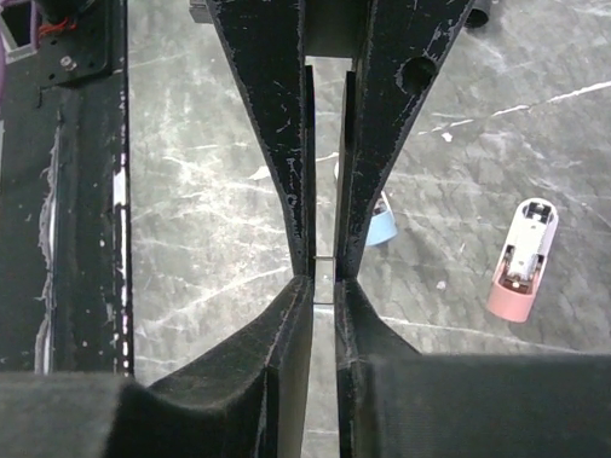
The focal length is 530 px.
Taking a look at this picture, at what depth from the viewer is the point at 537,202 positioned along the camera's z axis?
33.4 cm

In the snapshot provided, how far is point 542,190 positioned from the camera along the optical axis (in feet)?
1.143

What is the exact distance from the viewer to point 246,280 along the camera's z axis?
0.384 meters

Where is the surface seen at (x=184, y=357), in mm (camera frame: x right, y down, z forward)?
(-84, 90, 376)

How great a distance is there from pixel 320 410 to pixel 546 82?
284mm

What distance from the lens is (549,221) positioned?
0.331m

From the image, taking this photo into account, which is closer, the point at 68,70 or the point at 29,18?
the point at 68,70

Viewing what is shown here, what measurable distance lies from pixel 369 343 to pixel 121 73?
46.0 centimetres

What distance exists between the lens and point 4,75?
0.516 metres

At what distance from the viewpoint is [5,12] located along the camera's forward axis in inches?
21.67

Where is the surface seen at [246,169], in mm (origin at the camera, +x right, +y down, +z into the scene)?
(-45, -46, 417)

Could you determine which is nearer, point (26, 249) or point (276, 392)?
point (276, 392)

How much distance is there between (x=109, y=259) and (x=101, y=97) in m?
0.158

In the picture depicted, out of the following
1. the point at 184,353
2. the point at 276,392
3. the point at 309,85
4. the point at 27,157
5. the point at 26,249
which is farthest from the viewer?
the point at 27,157

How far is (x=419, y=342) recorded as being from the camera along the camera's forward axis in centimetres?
33.6

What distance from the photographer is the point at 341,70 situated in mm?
426

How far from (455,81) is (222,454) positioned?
0.389 metres

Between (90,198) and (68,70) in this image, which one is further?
(68,70)

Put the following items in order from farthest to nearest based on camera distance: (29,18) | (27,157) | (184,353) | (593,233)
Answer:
(29,18)
(27,157)
(184,353)
(593,233)

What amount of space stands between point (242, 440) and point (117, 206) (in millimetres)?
403

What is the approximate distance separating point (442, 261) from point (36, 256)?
0.317 m

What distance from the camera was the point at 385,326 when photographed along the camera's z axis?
105 millimetres

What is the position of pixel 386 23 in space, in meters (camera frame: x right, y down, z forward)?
(0.016, -0.040, 0.102)
